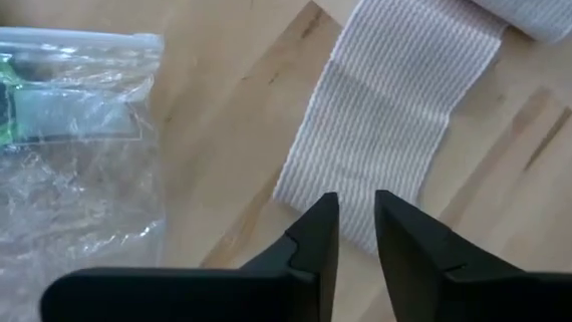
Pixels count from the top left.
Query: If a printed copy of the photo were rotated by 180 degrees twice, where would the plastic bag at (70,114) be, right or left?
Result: Left
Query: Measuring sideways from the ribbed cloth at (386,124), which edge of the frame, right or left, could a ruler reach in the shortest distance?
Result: Right
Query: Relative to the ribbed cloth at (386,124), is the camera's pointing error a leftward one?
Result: Yes
